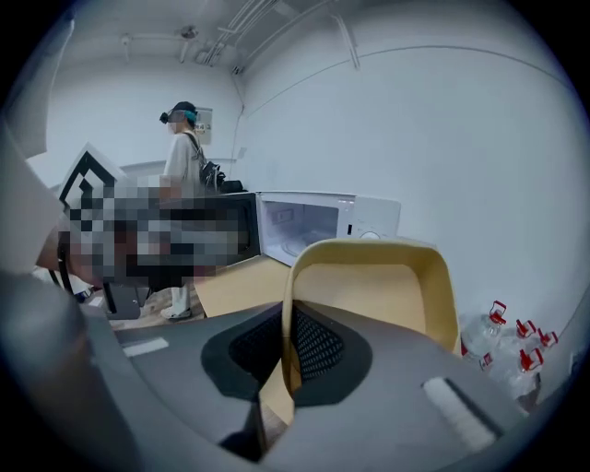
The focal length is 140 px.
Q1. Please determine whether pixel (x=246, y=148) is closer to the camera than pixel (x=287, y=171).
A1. No

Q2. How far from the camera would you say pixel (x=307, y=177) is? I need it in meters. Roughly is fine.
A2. 1.3 m

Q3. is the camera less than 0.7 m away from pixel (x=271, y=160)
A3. No

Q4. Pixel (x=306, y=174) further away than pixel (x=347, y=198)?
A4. Yes

